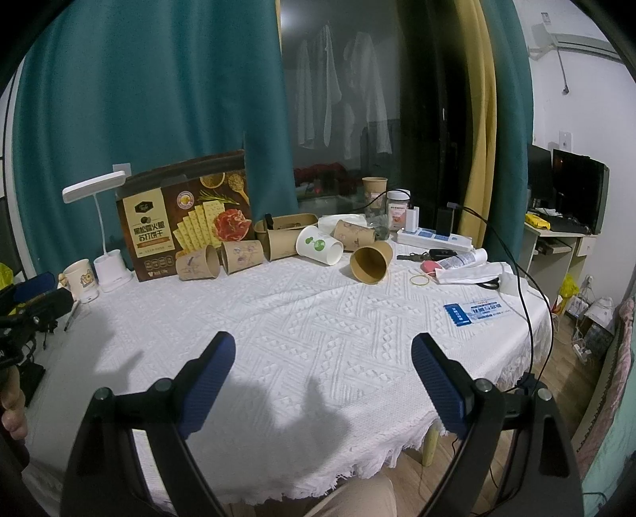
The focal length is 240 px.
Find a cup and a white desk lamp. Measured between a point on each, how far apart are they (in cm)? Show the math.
Cup: pixel (314, 245), depth ≈ 50.7 cm
White desk lamp: pixel (111, 270), depth ≈ 47.6 cm
Offset across the image ≈ 55.5 cm
Depth offset = 50.7 − 47.6 = 3.1 cm
Distance = √(offset across the image² + depth offset²) = √(55.5² + 3.1²) = 55.6 cm
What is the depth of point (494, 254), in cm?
87.4
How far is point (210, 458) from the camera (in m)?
0.17
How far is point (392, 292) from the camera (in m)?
0.41
